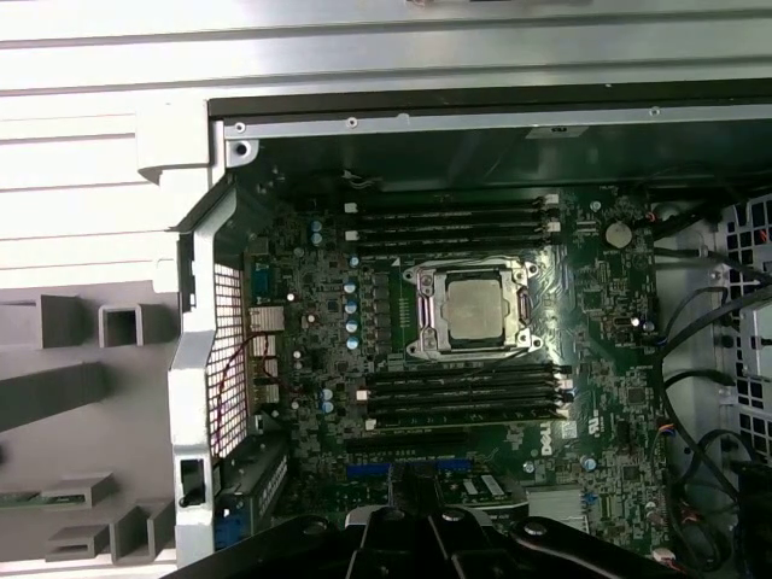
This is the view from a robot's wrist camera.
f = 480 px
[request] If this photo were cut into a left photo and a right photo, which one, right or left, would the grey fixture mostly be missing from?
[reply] right
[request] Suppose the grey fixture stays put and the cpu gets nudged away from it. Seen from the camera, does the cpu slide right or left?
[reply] right
